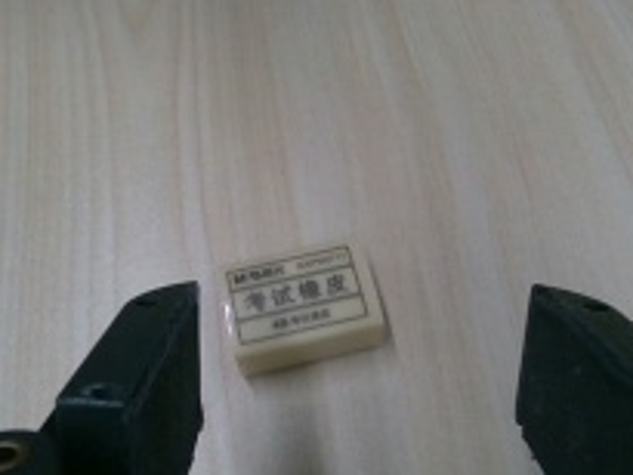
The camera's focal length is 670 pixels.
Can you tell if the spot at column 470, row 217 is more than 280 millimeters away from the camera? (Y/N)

N

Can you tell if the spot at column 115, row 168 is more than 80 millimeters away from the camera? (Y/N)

Y

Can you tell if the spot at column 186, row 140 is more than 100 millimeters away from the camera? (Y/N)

Y

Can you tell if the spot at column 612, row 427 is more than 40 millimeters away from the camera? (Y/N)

Y

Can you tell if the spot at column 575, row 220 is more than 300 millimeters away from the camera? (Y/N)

N

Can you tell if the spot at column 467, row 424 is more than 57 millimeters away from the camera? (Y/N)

Y

